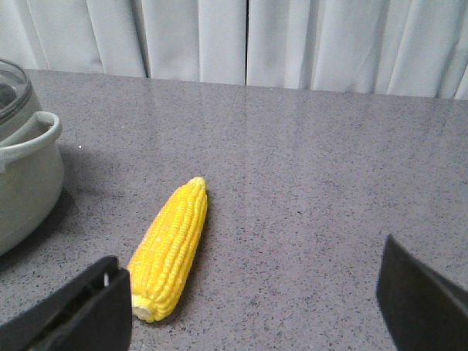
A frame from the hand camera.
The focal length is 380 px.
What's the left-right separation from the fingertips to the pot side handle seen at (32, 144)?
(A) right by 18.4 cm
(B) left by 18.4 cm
B
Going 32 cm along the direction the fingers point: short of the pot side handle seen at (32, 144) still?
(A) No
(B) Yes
A
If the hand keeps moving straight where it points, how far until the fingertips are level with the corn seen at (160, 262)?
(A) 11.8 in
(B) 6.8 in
B
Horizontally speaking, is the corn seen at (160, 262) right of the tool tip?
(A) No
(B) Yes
A
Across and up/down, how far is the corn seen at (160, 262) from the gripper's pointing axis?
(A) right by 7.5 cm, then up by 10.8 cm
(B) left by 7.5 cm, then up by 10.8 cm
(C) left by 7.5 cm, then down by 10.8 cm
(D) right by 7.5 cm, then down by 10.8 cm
C
